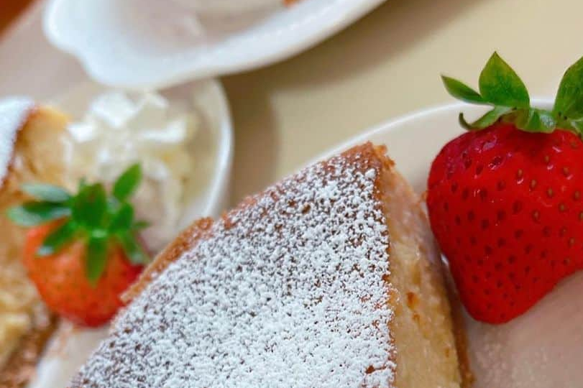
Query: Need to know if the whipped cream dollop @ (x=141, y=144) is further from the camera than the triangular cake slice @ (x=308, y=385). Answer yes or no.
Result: yes
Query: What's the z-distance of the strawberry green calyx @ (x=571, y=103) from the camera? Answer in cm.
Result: Depth: 19.9 centimeters.
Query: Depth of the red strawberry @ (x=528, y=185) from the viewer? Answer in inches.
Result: I'd say 7.9 inches.
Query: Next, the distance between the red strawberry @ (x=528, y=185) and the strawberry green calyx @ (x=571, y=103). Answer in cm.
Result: Close to 1.6 centimeters.
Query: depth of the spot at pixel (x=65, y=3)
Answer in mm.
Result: Its depth is about 317 millimeters.
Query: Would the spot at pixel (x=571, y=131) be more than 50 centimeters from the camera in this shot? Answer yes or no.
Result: no
